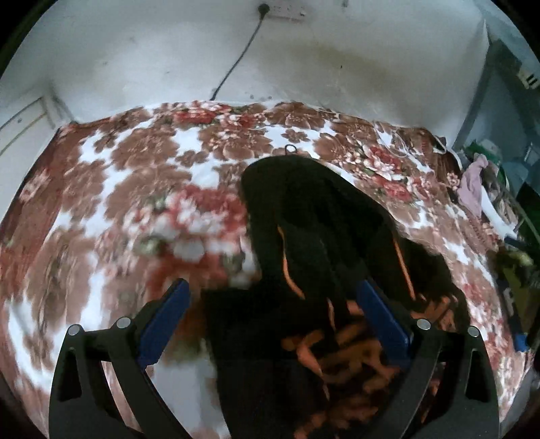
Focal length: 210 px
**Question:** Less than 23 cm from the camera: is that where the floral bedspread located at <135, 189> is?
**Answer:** no

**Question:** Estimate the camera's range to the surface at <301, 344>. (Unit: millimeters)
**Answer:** 193 mm

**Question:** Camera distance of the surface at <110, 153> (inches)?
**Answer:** 16.6 in

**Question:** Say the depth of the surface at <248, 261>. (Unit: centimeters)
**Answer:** 30.9 cm

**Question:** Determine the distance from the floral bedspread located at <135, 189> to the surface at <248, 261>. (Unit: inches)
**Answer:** 11.3 in

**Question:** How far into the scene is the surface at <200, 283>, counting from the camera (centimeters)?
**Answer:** 26.9 cm

